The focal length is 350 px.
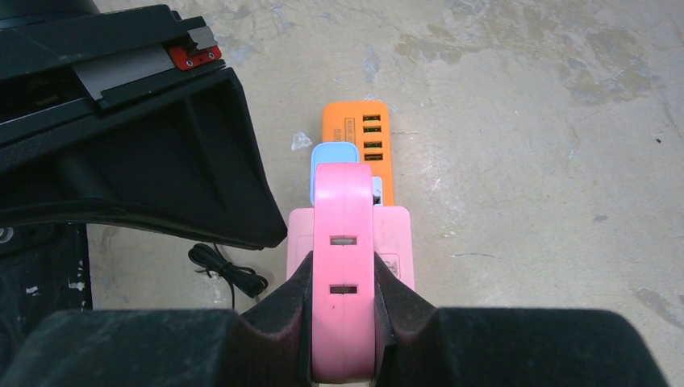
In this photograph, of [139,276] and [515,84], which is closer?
[139,276]

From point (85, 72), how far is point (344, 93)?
0.733 ft

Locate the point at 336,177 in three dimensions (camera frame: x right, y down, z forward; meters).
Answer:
(-0.003, -0.006, 0.098)

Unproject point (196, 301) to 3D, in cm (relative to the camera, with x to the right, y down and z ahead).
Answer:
(-10.8, 7.3, 24.7)

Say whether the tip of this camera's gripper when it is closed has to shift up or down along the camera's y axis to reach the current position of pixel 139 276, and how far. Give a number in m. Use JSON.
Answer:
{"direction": "down", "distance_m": 0.031}

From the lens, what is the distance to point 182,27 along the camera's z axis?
113 millimetres

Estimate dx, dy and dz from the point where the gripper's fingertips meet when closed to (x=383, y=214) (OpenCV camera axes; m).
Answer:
(0.018, -0.018, 0.016)

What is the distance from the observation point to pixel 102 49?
3.72 inches

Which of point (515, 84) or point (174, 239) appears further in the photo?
point (515, 84)

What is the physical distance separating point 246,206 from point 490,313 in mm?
130

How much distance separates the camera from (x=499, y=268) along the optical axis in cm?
24.6

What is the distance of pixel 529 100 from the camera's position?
0.291m

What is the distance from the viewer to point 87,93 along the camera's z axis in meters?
0.096

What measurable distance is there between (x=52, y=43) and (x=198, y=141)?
1.89 inches

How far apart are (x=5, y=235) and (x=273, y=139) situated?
8.22 inches

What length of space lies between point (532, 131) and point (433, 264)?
138 millimetres

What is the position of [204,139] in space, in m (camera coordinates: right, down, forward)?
(-0.056, -0.023, 0.135)

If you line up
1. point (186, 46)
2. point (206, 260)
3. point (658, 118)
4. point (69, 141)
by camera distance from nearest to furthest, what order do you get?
point (69, 141), point (186, 46), point (206, 260), point (658, 118)

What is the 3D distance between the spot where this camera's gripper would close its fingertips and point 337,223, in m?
0.057

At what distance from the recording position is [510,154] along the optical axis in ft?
0.903

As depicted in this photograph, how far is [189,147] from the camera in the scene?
0.424 feet

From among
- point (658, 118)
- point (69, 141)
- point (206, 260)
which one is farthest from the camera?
point (658, 118)

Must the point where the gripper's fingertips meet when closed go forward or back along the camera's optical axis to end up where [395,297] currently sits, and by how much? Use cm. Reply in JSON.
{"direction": "back", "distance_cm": 5.6}

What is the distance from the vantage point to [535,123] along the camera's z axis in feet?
0.928

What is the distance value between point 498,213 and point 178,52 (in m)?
0.229

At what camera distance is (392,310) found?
8.3 centimetres

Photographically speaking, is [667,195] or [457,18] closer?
[667,195]
